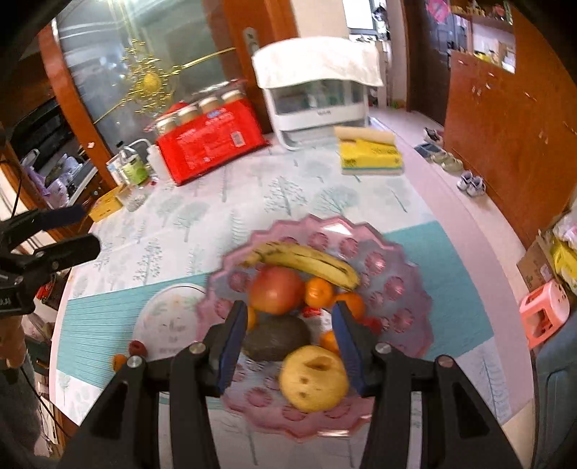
the depth at point (287, 203), in cm? Number only.
43.2

For my depth test, please say which of point (152, 240) and point (160, 301) is the farther object.
point (152, 240)

What's the z-distance of point (418, 323) from the camera, in cm? Number only.
19.8

Can you tell me which is farther away, point (281, 286) or point (405, 173)?
point (405, 173)

Please tell me the depth of point (368, 209) as seen from the camera. (Unit: cm) Number only.
38.3

distance from point (281, 286) to point (287, 203), in cm? Number only.
22.5

distance point (405, 173) and point (368, 209)
(Unit: cm) Number only.
15.6

